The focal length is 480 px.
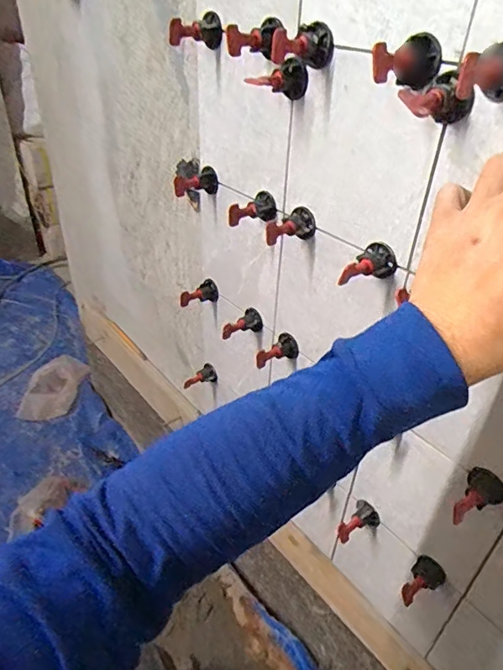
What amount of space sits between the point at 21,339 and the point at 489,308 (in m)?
1.673

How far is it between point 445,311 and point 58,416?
1278mm

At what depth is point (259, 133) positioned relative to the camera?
471 mm

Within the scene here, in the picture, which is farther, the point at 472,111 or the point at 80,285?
the point at 80,285

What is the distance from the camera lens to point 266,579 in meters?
0.919

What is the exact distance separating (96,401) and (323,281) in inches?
41.88

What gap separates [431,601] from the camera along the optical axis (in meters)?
0.516

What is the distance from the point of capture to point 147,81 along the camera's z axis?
2.103ft

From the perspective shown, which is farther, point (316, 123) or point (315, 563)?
point (315, 563)

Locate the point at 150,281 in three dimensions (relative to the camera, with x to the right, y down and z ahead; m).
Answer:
(-0.183, -0.097, 0.862)

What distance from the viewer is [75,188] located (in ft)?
3.546

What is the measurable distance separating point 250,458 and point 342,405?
61mm

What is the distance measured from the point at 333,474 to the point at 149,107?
573 millimetres

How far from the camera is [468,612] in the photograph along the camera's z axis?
48.4 cm

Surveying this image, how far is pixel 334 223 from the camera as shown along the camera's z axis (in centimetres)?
44.2

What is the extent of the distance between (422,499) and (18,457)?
3.706ft

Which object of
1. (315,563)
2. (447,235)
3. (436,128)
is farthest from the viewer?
(315,563)

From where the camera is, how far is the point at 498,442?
0.382 metres

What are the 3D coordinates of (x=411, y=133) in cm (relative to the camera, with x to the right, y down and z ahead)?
(11.6, -14.7, 34.5)

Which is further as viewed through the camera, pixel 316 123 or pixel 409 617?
pixel 409 617

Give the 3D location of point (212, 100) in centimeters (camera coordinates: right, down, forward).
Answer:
(-4.2, -25.2, 51.0)

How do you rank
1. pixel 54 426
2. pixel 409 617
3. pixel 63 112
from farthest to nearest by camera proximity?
1. pixel 54 426
2. pixel 63 112
3. pixel 409 617

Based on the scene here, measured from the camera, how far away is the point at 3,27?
1746mm
